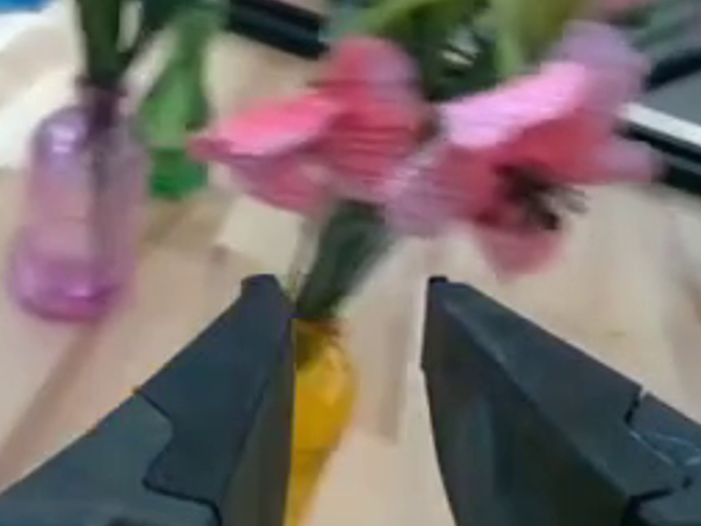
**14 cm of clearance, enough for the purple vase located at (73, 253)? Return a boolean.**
True

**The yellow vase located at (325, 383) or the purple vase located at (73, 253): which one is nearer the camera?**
The yellow vase.

